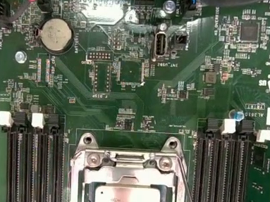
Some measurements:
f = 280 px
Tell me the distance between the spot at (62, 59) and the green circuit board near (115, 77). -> approx. 1.5 inches
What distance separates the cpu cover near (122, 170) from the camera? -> approx. 6.9 inches
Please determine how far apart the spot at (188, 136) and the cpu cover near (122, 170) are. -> approx. 1.9 inches
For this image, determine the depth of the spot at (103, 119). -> approx. 7.2 inches
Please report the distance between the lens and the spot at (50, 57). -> approx. 7.1 inches
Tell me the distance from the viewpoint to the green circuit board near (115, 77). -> approx. 7.2 inches
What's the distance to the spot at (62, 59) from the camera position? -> approx. 7.1 inches
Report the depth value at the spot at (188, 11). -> approx. 7.2 inches
